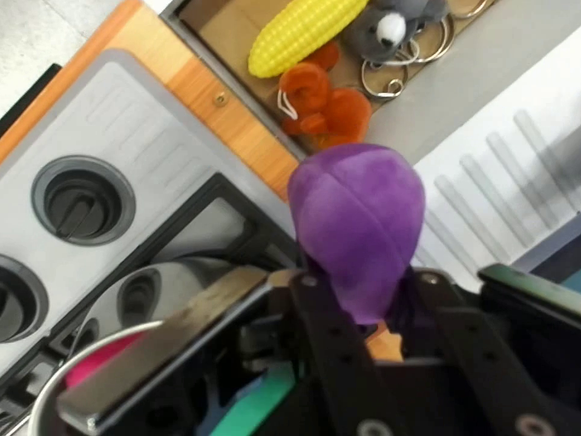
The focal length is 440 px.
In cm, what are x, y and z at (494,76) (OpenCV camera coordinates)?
(12.6, -8.7, 27.8)

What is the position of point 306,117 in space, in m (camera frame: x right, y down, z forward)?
(0.011, -0.070, 0.309)

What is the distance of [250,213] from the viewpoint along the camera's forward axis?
23.1cm

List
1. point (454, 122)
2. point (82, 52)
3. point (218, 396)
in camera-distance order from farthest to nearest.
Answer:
point (454, 122)
point (82, 52)
point (218, 396)

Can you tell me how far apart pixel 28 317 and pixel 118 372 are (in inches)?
7.21

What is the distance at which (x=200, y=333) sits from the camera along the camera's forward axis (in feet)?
0.33

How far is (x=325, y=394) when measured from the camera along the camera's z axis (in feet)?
0.26

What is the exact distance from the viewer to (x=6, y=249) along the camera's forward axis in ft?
0.74

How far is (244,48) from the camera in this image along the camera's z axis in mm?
306

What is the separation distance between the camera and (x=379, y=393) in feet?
0.25

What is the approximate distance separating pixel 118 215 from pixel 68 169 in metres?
0.03

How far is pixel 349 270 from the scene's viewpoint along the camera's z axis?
13.9cm

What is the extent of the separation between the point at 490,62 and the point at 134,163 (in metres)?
0.23

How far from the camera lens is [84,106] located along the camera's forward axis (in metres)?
0.21

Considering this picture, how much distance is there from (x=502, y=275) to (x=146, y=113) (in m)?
0.17

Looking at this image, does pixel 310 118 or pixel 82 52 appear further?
pixel 310 118

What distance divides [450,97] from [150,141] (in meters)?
0.20

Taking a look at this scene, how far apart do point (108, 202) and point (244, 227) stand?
7.1 centimetres

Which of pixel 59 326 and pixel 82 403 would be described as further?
pixel 59 326

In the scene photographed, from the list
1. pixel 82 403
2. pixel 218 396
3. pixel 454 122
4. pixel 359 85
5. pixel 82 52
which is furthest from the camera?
pixel 359 85

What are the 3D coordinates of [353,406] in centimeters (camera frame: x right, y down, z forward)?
(1.0, 3.1, 7.4)

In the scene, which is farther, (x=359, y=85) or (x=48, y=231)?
(x=359, y=85)

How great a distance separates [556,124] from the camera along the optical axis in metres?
0.27
